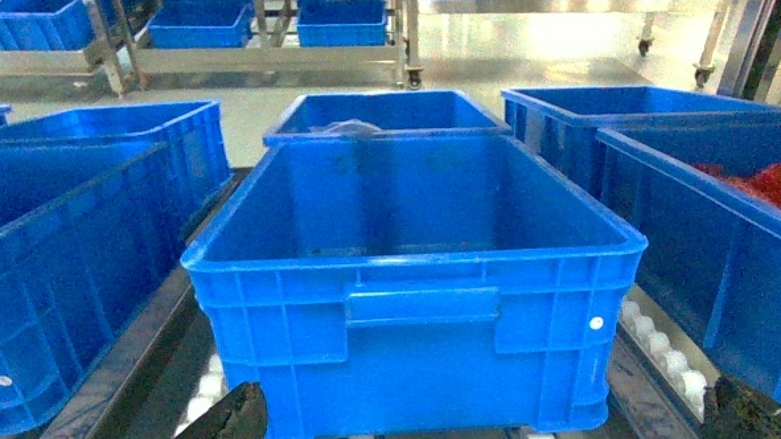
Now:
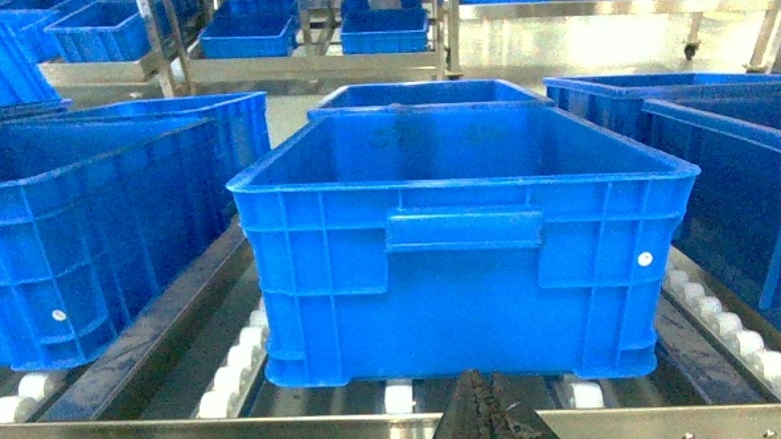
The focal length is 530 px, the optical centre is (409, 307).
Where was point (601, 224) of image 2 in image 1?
[555, 295]
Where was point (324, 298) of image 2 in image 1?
[284, 367]
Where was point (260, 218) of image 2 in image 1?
[217, 293]
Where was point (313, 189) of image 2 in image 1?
[271, 268]
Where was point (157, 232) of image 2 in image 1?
[109, 273]
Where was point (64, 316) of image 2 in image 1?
[9, 381]
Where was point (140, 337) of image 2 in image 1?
[94, 397]
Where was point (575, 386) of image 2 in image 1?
[531, 438]
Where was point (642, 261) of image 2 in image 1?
[594, 325]
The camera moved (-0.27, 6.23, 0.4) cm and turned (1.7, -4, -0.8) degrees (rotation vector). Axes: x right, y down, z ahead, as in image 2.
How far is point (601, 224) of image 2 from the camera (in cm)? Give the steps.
Match in image 1: (555, 295)
Lens distortion: small
Corrected for the turn = (555, 295) rotated by (-1.7, 4, 0.8) degrees = (596, 313)
Shift in y = 313 - 224 = 89 px
Pixels from centre = 313 - 307 = 6 px
Depth = (focal length · move down - pixels from centre · move ahead) / shift = (530 · 6.23 - 6 · 0.4) / 89 = (3301.9 - 2.4) / 89 = 3299.5 / 89 = 37.1 cm
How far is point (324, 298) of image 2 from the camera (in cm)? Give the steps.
Match in image 1: (284, 367)
Lens distortion: small
Corrected for the turn = (284, 367) rotated by (-1.7, 4, 0.8) degrees = (321, 381)
Shift in y = 381 - 298 = 83 px
Pixels from centre = 381 - 307 = 74 px
Depth = (focal length · move down - pixels from centre · move ahead) / shift = (530 · 6.23 - 74 · 0.4) / 83 = (3301.9 - 29.6) / 83 = 3272.3 / 83 = 39.4 cm
